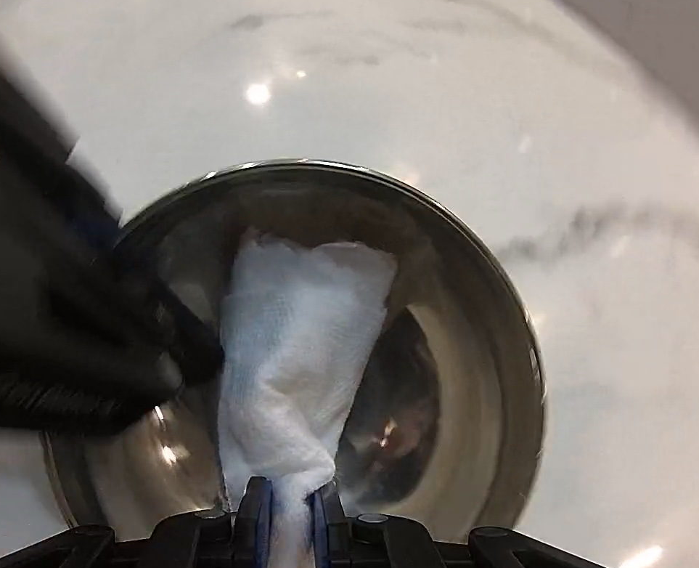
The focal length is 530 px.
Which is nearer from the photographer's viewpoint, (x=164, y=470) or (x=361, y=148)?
(x=164, y=470)

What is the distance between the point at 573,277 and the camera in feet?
0.889

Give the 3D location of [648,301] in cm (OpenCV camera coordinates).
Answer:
(17.1, 0.5, 27.7)

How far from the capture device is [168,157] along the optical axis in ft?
0.839

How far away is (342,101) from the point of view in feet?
0.971

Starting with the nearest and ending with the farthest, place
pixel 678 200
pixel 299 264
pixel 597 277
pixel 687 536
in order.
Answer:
pixel 299 264 < pixel 687 536 < pixel 597 277 < pixel 678 200

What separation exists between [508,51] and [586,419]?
0.861 ft

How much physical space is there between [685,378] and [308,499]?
239 millimetres

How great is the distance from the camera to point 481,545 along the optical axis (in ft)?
0.278

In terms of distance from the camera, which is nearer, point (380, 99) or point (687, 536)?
point (687, 536)

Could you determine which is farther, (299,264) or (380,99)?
(380,99)

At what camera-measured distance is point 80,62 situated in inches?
11.07

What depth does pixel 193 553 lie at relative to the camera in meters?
0.077

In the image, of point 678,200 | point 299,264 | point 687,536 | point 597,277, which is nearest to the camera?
point 299,264

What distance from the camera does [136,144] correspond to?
10.09 inches

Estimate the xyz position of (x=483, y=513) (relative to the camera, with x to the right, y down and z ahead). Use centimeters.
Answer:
(3.7, 6.0, 13.4)

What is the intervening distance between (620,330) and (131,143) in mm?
270

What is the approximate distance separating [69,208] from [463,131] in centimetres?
23.0

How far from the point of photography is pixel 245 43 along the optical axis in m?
0.308

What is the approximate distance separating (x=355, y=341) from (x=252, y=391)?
0.032 metres

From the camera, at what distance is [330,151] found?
27.6cm

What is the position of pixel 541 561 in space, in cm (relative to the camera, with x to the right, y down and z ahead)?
(3.2, 4.3, 7.5)

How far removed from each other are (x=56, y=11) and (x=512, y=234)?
0.328 meters
